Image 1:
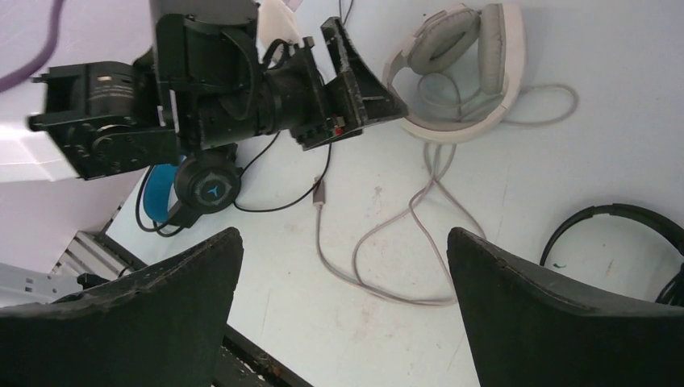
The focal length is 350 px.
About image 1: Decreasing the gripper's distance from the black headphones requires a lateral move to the right.
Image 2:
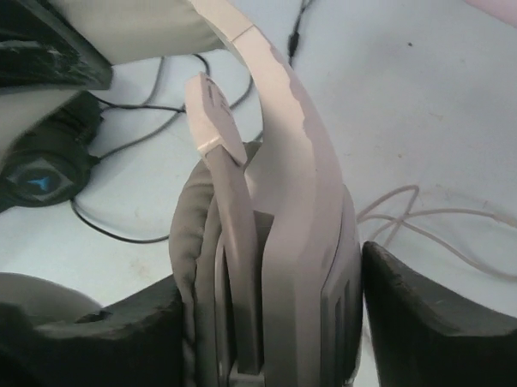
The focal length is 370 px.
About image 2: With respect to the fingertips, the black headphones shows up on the left side of the frame.
